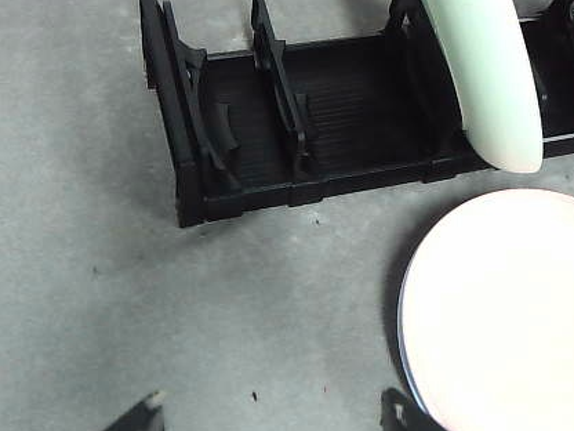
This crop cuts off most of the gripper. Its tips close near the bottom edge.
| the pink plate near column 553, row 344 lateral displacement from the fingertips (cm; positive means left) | -17.9 |
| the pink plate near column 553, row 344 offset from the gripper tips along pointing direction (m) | 0.255 |
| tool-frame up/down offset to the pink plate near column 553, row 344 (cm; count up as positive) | -12.1 |
